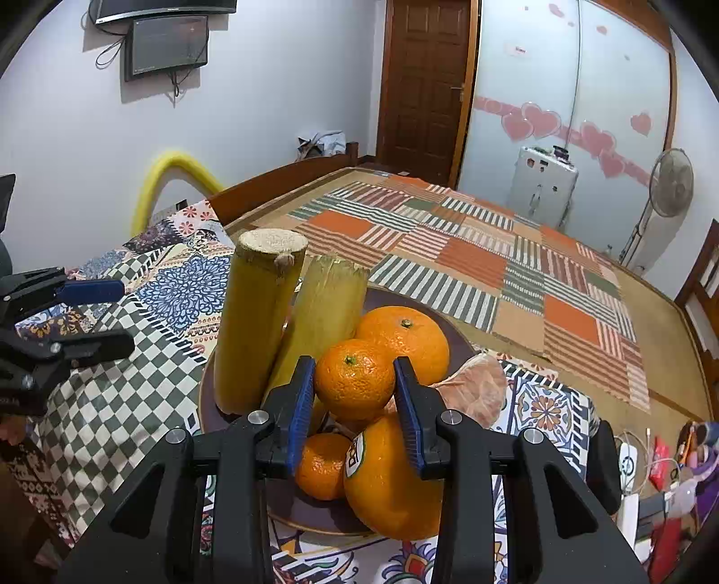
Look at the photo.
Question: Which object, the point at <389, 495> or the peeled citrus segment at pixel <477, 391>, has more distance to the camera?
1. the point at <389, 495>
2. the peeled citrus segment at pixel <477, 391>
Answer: 2. the peeled citrus segment at pixel <477, 391>

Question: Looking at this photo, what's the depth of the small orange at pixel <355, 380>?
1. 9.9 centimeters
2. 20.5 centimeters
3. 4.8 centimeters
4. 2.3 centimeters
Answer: 1. 9.9 centimeters

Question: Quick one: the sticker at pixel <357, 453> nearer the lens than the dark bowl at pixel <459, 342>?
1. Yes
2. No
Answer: 1. Yes

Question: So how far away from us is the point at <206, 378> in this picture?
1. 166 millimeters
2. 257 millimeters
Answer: 1. 166 millimeters

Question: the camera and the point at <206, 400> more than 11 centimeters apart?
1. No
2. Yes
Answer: 2. Yes

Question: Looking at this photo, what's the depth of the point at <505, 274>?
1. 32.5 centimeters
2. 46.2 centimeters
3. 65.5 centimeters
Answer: 3. 65.5 centimeters

